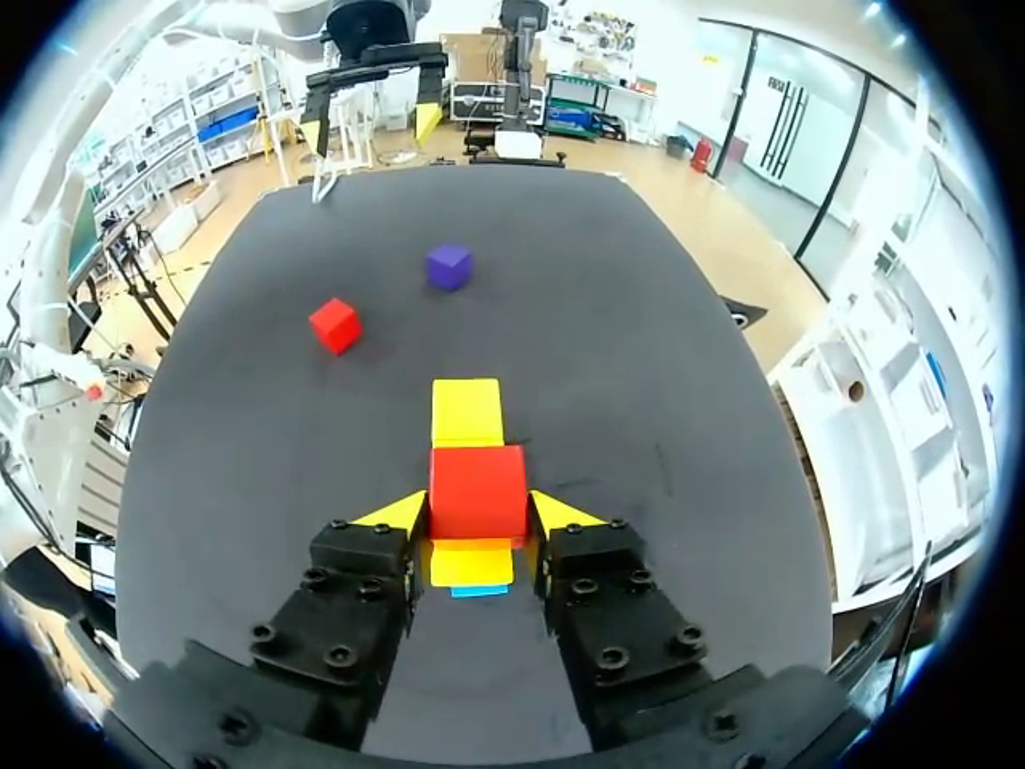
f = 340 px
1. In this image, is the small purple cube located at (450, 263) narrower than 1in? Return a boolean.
false
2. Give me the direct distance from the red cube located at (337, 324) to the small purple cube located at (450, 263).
0.116m
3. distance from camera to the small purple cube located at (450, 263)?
0.298m
